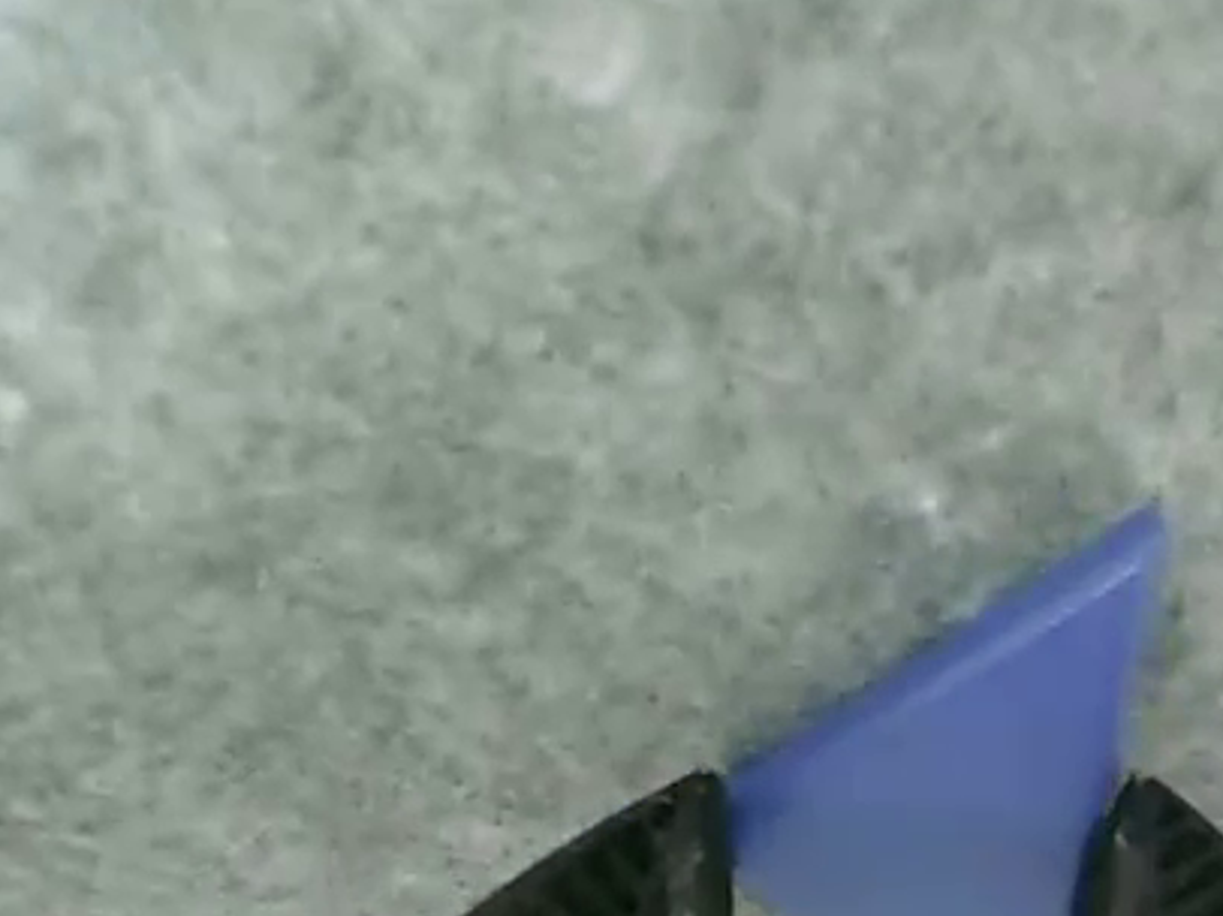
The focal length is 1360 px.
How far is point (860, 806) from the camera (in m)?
0.127
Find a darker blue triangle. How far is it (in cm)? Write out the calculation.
Pixel: (947, 790)
Edges: (765, 750), (1093, 830)
Apparent span = √((1093 - 765)² + (830 - 750)²) = 338 px
Real span ≈ 3.1 cm
Depth = focal length · real span / apparent span = 1360 · 3.1 / 338 = 12.5 cm
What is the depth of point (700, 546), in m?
0.119
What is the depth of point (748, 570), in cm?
12.0
